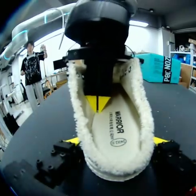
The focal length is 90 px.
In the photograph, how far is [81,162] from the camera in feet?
0.244

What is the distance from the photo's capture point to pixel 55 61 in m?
2.728

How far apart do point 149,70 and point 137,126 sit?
1.182 ft

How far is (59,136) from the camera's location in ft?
0.418

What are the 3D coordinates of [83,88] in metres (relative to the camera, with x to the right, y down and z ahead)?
(-0.024, -0.015, 0.138)

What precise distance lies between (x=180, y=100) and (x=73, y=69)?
0.293m

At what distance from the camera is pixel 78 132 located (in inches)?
2.92

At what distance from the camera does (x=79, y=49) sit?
0.359 feet

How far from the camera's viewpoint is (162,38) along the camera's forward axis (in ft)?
7.451

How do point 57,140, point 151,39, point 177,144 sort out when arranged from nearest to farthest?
1. point 177,144
2. point 57,140
3. point 151,39

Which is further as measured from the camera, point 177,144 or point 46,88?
point 46,88

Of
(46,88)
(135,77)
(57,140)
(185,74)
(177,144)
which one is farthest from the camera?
(46,88)

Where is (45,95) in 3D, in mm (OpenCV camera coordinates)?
(-1622, -98, 2290)

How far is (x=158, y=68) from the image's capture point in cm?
31.5

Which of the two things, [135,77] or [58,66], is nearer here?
[135,77]

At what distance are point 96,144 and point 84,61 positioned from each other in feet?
0.369

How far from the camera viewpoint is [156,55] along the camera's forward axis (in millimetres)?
291

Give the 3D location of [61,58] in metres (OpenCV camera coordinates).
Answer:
(-1.559, -1.590, 2.972)

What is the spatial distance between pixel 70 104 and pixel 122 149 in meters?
0.197

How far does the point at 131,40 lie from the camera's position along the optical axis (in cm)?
267.5

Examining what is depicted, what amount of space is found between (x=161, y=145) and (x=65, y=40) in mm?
3835

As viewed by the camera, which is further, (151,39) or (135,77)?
(151,39)

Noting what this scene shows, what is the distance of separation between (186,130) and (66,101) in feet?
1.003
